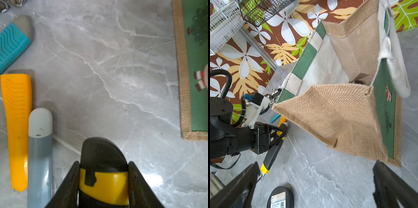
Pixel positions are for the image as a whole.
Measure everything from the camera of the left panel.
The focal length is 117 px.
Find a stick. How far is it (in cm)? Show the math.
Location: (40, 144)
Edge pixels: (28, 157), (52, 157)
Size in the image = 52 - 28 = 24 px
Physical size ≈ 2.9 cm
Distance from the camera = focal length · physical size / size in the image = 117 · 2.9 / 24 = 14.1 cm
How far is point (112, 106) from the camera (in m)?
0.174
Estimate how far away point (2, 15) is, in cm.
16.9
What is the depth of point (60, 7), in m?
0.181
